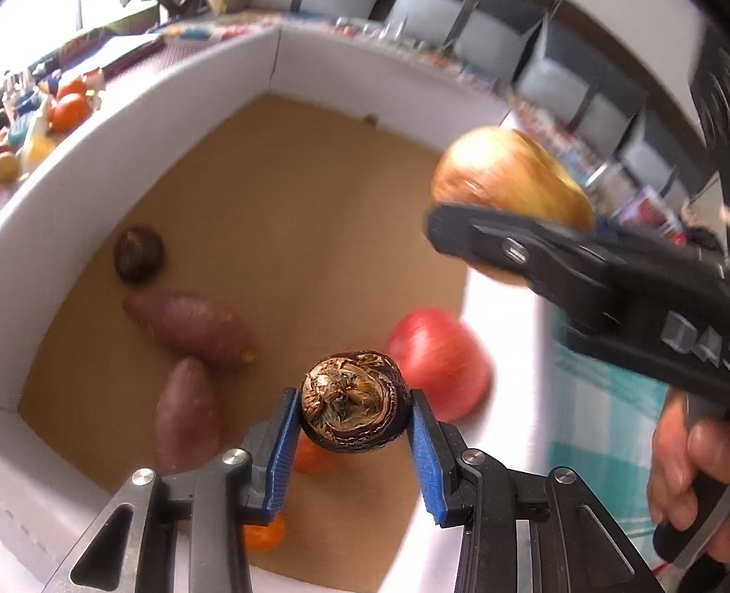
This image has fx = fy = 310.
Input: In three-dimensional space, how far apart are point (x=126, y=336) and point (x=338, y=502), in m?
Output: roughly 0.173 metres
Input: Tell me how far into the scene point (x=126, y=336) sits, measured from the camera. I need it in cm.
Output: roughly 16.4 centimetres
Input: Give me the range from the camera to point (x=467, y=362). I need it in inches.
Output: roughly 6.3 inches
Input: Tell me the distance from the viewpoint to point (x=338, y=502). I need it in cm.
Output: roughly 15.9 centimetres
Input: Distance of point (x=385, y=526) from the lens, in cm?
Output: roughly 15.8 centimetres
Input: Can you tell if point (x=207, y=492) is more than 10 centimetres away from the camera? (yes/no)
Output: no
